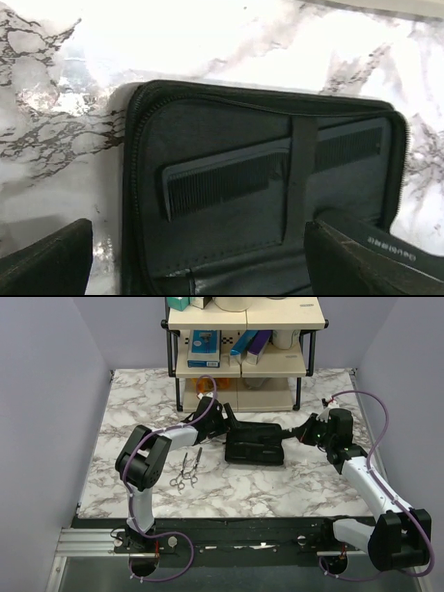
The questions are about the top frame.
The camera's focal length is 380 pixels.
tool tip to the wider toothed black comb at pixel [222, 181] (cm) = 4
